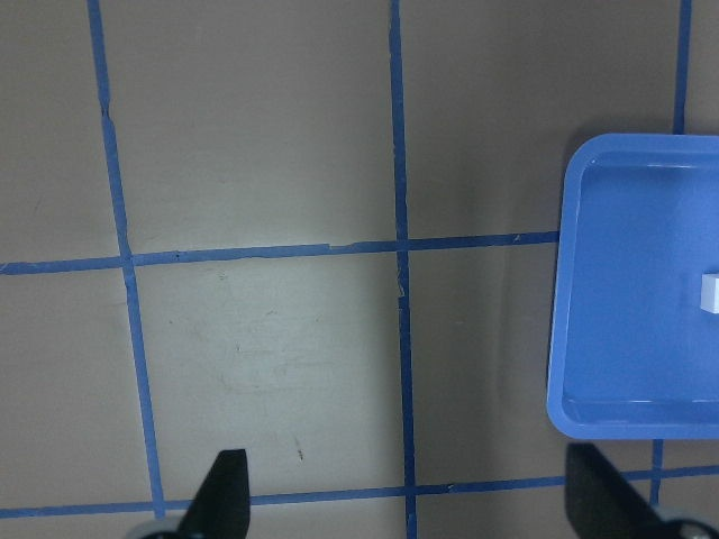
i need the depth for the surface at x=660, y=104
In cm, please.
Its depth is about 44.1 centimetres.
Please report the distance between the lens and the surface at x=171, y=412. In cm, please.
48.1 centimetres.
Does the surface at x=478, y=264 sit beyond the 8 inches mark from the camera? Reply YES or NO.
YES
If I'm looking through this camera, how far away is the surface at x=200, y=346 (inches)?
It's about 18.5 inches away.
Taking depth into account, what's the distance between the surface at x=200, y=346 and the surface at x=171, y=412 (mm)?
Looks like 71 millimetres.
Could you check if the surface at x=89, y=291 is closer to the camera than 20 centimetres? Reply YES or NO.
NO
